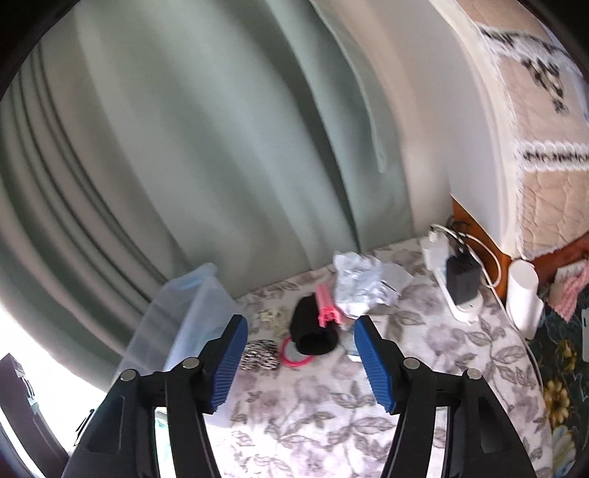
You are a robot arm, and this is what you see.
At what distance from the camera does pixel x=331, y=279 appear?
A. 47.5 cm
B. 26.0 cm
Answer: A. 47.5 cm
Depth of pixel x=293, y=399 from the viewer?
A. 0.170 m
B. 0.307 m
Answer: B. 0.307 m
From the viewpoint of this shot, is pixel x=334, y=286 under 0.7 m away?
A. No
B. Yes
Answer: B. Yes
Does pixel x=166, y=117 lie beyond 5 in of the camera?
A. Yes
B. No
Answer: A. Yes
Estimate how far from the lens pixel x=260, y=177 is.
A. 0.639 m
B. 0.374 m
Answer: B. 0.374 m
